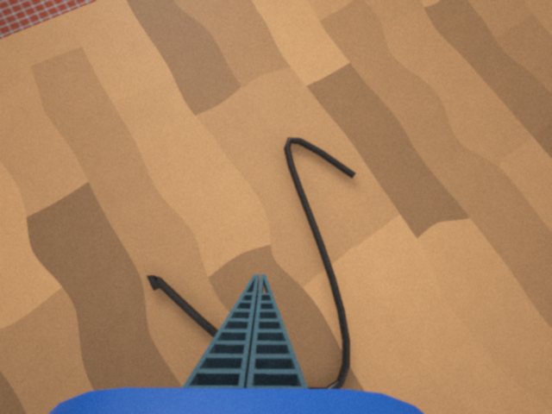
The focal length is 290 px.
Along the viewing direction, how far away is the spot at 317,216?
About 8.3 in from the camera.
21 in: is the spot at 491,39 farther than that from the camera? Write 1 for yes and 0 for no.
0
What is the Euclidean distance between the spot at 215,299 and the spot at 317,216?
It comes to 3.6 in.
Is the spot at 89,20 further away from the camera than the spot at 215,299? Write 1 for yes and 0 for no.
1
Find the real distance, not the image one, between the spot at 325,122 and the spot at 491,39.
approx 7.0 in
